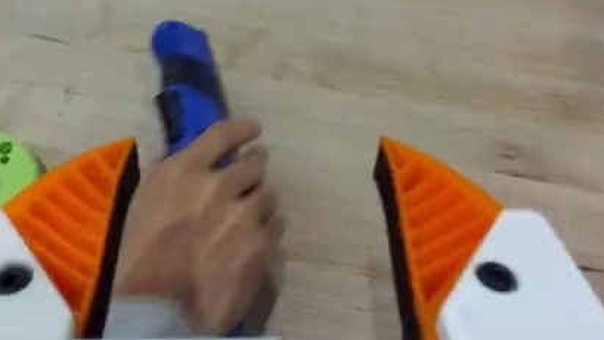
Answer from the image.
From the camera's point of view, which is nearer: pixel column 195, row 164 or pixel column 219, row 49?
pixel column 195, row 164
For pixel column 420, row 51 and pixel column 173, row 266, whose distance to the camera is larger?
pixel column 420, row 51
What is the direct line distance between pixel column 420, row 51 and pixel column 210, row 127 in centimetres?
18.1
